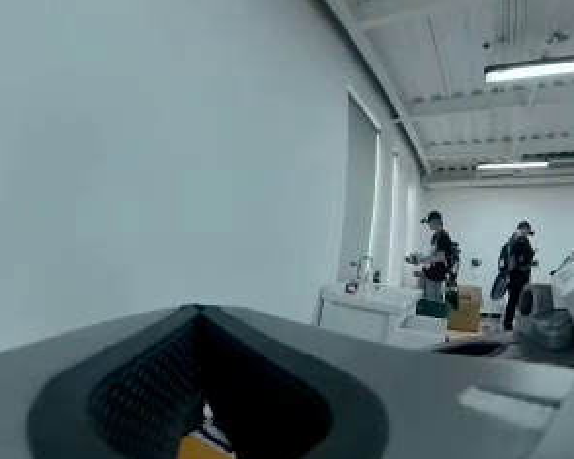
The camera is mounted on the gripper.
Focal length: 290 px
Q1. How far does the surface at (x=24, y=79) lie from the point of view of this shot? Tell me briefly.
A1. I'd say 455 mm.

Q2. Farther one, the surface at (x=414, y=198) or the surface at (x=123, y=84)? Tell me briefly.
A2. The surface at (x=414, y=198) is the farther one.

Q3. Can you measure the surface at (x=24, y=79) to the surface at (x=96, y=86)? Tell me briefly.
A3. My estimate is 205 mm.

Q4. Camera distance of the surface at (x=405, y=309)? Tell me briefly.
A4. It's about 1860 mm away.

Q5. Which lies at a shorter distance from the camera: the surface at (x=96, y=86) or the surface at (x=26, y=209)? Tell me briefly.
A5. The surface at (x=26, y=209).

Q6. What depth would a depth sensor at the camera report for the surface at (x=243, y=235)? Tell me briefly.
A6. 1232 mm or so.

